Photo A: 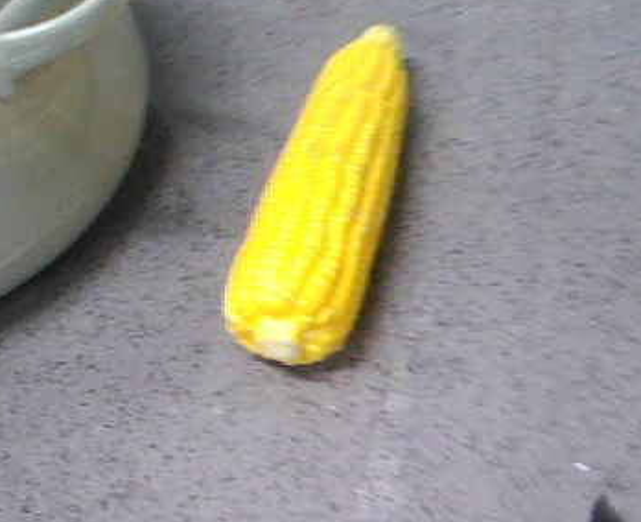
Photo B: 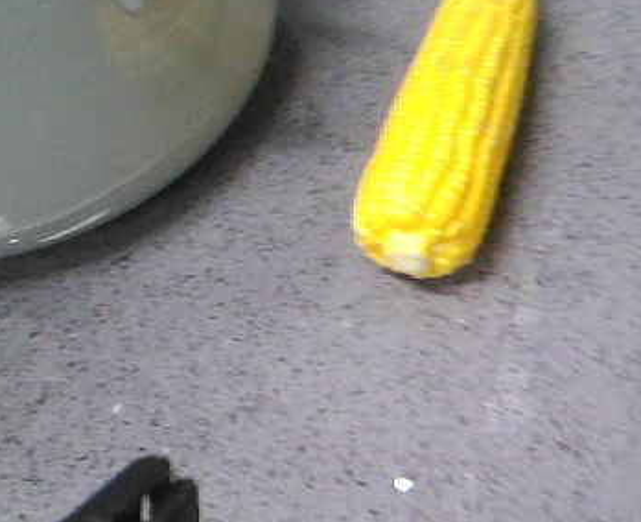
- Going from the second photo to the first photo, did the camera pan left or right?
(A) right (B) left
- A
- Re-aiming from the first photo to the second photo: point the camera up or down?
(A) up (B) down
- B
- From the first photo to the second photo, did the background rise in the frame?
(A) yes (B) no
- A
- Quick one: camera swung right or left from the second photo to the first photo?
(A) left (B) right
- B
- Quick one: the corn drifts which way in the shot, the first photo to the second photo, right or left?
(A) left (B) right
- B
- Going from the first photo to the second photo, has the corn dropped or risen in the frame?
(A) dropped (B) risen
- B
